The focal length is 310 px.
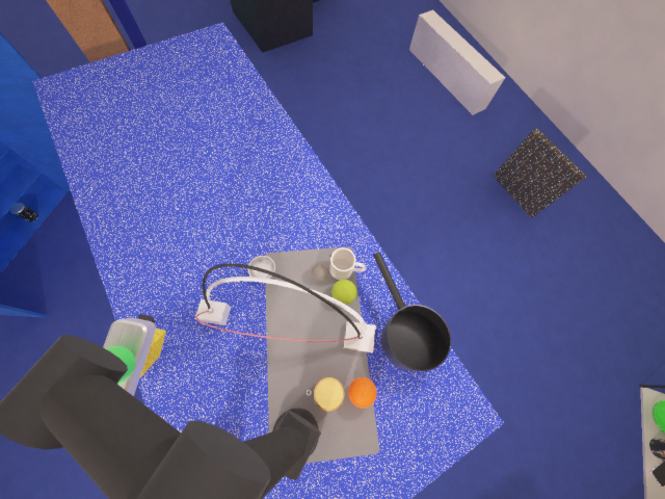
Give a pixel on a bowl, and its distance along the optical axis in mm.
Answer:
[262, 263], 974 mm

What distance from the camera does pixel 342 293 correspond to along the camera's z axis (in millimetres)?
887

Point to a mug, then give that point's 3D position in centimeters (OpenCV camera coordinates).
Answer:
(343,263), at (3.4, 4.4, 98.7)

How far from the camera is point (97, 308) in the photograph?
1.722 meters

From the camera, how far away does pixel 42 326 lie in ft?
5.482

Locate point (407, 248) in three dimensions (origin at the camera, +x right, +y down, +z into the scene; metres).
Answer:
(0.470, -0.003, 1.949)

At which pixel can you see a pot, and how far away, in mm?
(413,332), 917 mm

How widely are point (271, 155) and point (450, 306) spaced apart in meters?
1.322

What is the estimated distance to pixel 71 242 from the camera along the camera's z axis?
6.095 ft

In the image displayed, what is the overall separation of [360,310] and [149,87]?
1.187m

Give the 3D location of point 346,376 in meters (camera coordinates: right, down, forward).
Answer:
(0.039, 0.352, 0.865)

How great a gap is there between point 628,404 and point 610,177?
148.8 cm

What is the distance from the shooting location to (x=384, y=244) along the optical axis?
76.87 inches

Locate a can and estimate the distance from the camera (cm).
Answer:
(328,394), 74.6 cm

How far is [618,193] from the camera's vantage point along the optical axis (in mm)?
2189

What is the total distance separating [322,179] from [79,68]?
3.612 feet

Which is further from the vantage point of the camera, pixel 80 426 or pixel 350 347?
pixel 350 347

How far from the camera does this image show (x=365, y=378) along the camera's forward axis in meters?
0.819

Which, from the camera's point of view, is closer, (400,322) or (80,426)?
(80,426)

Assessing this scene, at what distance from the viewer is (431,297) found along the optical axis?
183.7cm

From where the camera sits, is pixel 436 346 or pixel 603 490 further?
pixel 603 490
